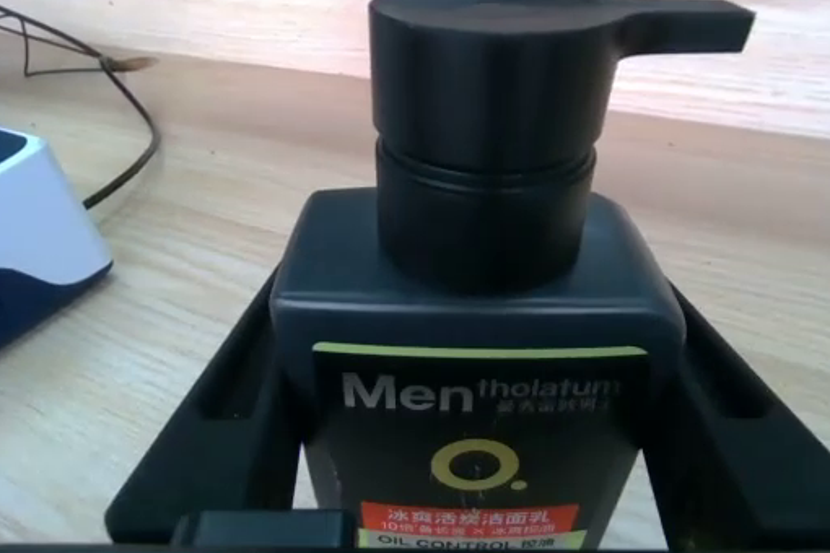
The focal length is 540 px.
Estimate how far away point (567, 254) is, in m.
0.085
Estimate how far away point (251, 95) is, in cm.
44.0
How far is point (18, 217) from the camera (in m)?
0.208
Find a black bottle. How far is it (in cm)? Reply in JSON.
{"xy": [480, 322], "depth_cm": 8.0}
